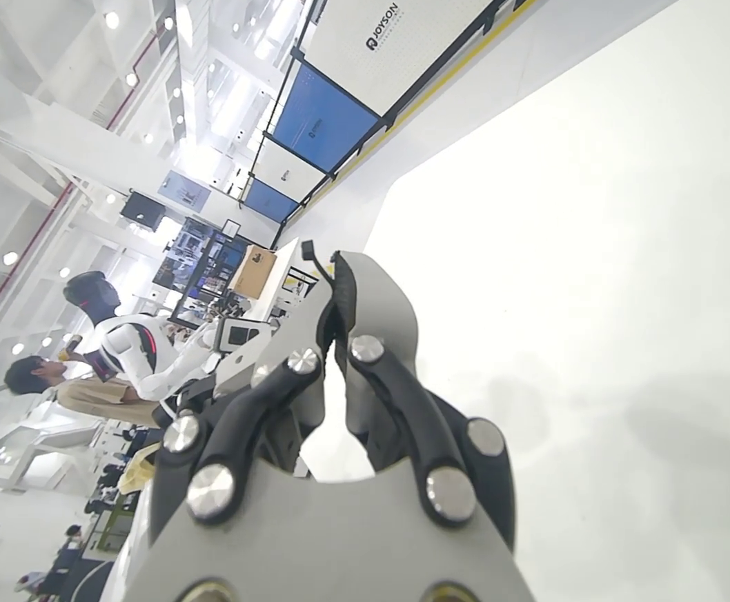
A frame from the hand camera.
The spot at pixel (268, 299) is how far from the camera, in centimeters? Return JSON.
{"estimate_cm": 164}
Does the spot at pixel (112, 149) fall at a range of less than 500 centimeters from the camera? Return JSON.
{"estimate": true}
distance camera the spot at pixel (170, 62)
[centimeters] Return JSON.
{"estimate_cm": 398}
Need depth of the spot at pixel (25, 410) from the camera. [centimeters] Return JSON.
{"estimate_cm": 387}
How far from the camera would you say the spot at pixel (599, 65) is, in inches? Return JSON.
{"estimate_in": 12}
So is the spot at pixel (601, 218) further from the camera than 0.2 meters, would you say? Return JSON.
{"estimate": true}
